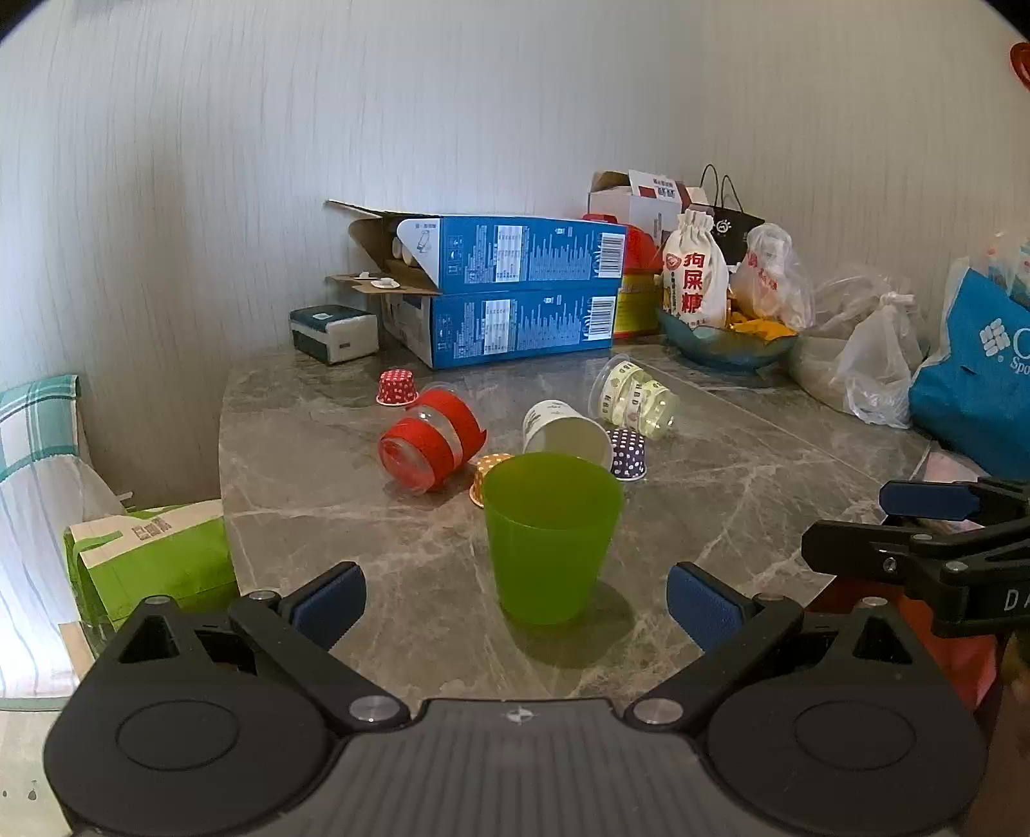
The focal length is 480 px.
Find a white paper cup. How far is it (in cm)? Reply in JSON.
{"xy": [552, 425], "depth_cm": 35.6}
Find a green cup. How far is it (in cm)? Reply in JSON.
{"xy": [552, 507], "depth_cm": 27.7}
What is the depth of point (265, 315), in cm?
69.2
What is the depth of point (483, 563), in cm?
31.6
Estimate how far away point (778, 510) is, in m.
0.38
